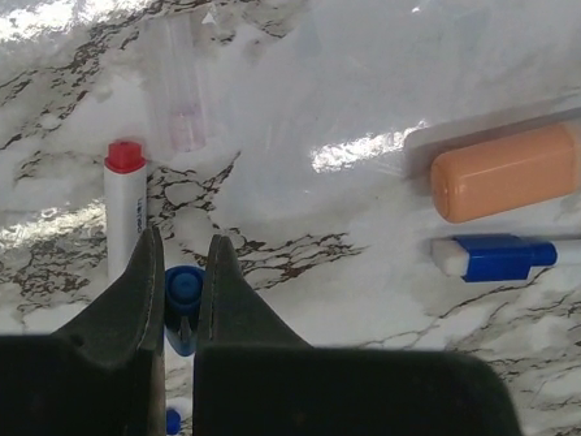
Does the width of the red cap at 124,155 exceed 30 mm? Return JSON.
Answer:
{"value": false}
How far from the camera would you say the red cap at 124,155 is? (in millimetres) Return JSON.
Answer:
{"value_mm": 157}
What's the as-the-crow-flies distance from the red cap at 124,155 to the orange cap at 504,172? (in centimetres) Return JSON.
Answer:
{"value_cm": 11.7}
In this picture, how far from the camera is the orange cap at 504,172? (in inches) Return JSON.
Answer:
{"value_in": 6.1}
